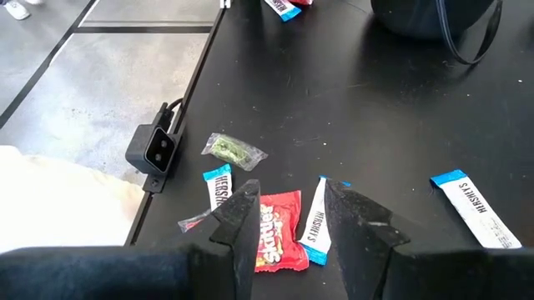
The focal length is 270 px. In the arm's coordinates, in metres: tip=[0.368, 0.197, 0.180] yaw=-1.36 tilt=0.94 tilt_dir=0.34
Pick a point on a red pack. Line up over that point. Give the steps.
Red pack: at (279, 229)
Where the gripper would land: (308, 266)
Gap right in the picture ~ -0.026 m
Gap up in the picture ~ 0.033 m
Picture right, in the arm's axes = (cos(yaw), sin(yaw)) = (cos(-1.36), sin(-1.36)) = (0.209, -0.978)
Picture up, in the arm's axes = (-sin(yaw), cos(yaw)) = (0.978, 0.209)
Move = gap right * picture right + gap up * picture up = -0.026 * (0.209, -0.978) + 0.033 * (0.978, 0.209) = (0.027, 0.032) m
Target = tip + move = (0.368, 0.197) + (0.027, 0.032) = (0.395, 0.229) m
Distance to move = sqrt(0.027**2 + 0.032**2) = 0.042 m
Lined up already (within 0.02 m)? 0.042 >= 0.02, so no
